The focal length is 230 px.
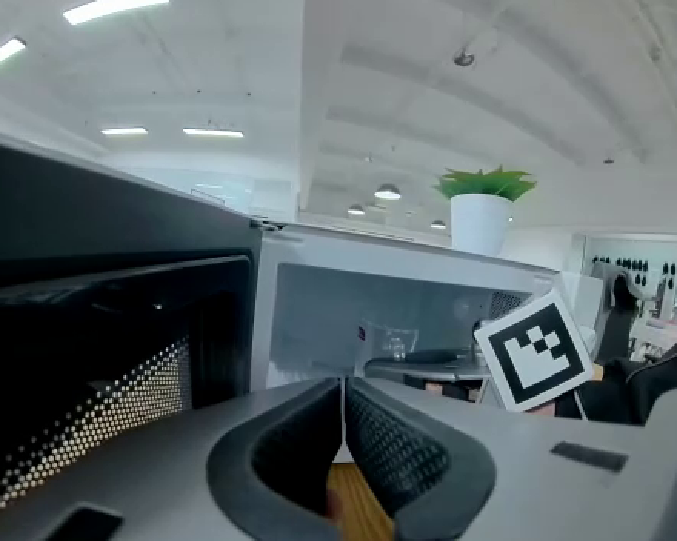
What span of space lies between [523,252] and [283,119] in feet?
24.021

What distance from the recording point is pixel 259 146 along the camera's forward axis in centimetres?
541.5

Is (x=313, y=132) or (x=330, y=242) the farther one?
(x=313, y=132)

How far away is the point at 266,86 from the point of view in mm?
3650

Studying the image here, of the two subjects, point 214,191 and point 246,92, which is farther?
point 214,191

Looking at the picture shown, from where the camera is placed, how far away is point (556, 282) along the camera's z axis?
0.221 metres

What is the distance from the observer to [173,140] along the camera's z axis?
4.613 meters

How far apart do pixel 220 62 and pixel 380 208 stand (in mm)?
6106

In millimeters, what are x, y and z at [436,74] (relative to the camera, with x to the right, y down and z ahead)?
(1511, -3055, 2800)

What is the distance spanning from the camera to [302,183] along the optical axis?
489.5 cm

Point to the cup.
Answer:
(391, 340)

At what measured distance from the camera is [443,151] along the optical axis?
506.1 cm

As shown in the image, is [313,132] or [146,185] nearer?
[146,185]

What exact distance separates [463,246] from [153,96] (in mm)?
6549

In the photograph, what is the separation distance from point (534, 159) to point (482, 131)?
5.802ft

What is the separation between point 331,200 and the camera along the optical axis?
7836 millimetres

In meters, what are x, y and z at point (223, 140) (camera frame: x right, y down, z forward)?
(-3.040, -3.430, 5.320)

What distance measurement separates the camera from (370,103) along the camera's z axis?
12.561 feet
